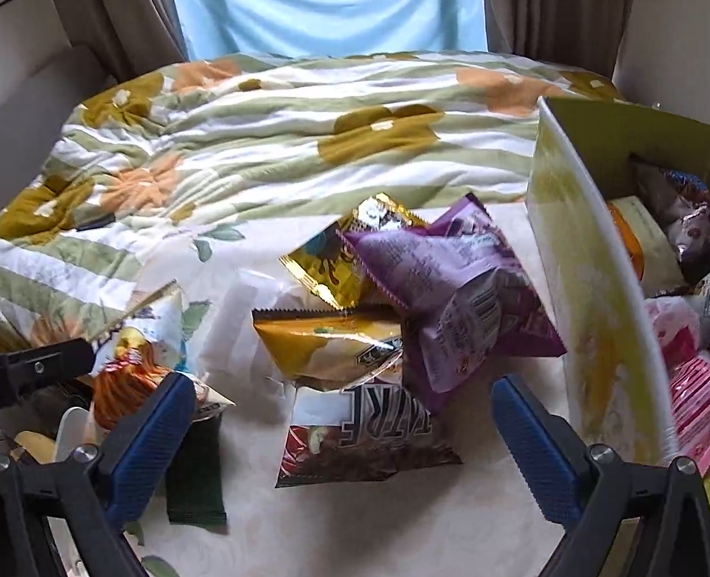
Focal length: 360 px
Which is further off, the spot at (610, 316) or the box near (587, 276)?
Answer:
the box near (587, 276)
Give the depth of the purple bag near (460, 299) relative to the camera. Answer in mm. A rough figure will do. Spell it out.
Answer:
one hundred eighty-five millimetres
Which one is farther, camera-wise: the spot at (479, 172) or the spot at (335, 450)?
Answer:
the spot at (479, 172)
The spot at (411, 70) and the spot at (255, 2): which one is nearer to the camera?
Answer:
the spot at (411, 70)
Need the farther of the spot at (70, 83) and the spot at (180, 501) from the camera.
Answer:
the spot at (70, 83)
